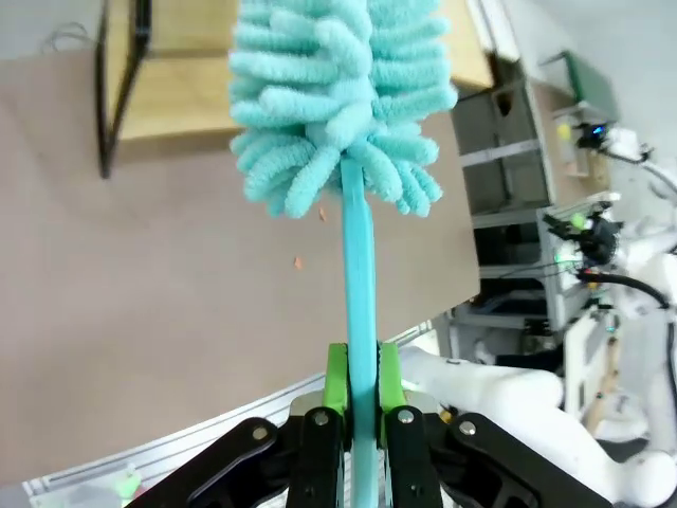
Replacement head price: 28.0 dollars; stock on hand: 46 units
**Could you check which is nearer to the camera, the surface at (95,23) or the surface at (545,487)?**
The surface at (545,487)

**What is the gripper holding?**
A fluffy teal duster

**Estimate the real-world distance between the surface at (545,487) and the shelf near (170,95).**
About 43.8 cm

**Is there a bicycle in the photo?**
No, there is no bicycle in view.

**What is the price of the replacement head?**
28.0 dollars

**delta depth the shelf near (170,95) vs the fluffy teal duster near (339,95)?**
About 24.2 cm

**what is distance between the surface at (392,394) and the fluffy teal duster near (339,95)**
About 9.8 cm

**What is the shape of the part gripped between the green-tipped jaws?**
Long, straight and thin

